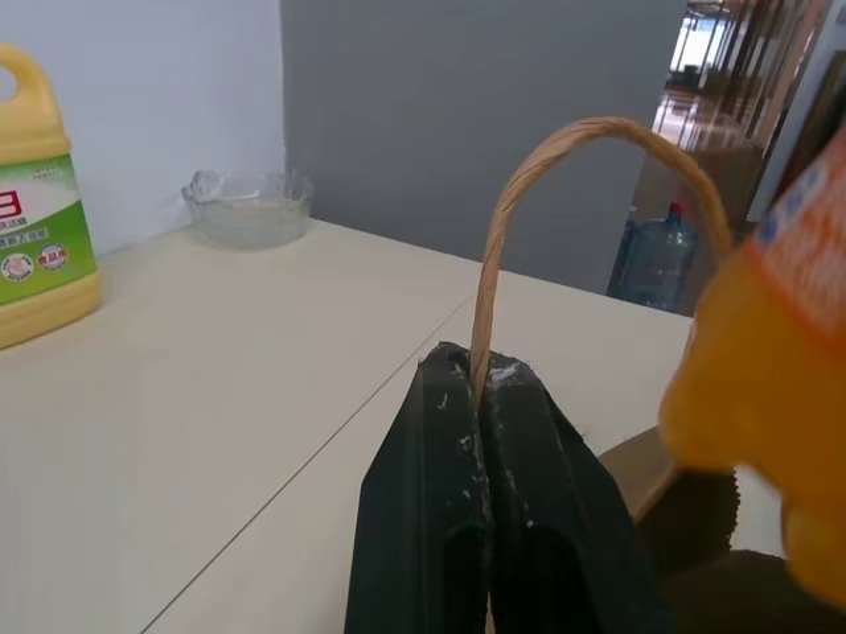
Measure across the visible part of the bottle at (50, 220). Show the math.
True size ≈ 20.4 cm
Endpoints: (50, 86), (50, 329)
Size in pixels = 329 - 86 = 243 px
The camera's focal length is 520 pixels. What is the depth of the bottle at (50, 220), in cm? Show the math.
Depth = focal length × true size / size in pixels = 520 × 20.4 / 243 = 43.7 cm
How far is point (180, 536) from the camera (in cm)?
29.5
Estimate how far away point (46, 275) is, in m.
0.440
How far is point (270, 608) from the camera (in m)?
0.264
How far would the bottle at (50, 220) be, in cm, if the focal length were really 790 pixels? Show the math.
Depth = focal length × true size / size in pixels = 790 × 20.4 / 243 = 66.3 cm
